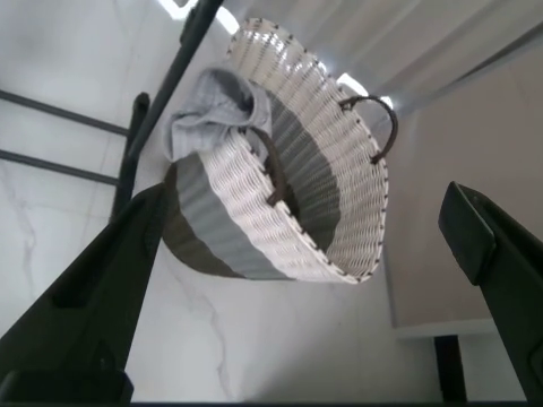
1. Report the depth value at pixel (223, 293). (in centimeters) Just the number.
95
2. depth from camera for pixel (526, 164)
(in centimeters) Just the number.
103
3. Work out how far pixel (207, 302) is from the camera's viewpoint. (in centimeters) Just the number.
92
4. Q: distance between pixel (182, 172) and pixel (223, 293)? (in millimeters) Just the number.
362
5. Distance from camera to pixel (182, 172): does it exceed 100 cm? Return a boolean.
False
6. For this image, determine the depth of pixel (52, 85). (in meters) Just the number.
0.89
